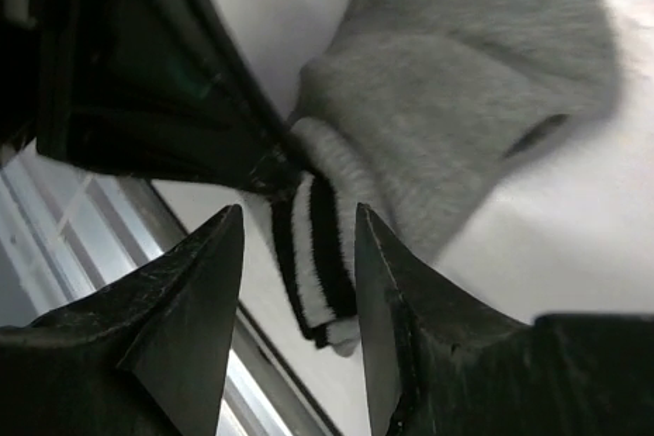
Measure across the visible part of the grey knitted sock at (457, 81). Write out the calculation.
True size ~ 9.4 cm
Edges: (326, 54), (593, 110)
Size in pixels = sqrt((593 - 326)**2 + (110 - 54)**2) = 273 px
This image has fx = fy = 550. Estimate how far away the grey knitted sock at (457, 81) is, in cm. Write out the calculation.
Depth = focal length * true size / size in pixels = 550 * 9.4 / 273 = 18.9 cm
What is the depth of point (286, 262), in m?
0.19
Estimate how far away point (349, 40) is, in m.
0.21
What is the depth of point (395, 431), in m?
0.07
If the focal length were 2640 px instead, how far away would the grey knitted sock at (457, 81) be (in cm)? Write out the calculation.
Depth = focal length * true size / size in pixels = 2640 * 9.4 / 273 = 90.9 cm
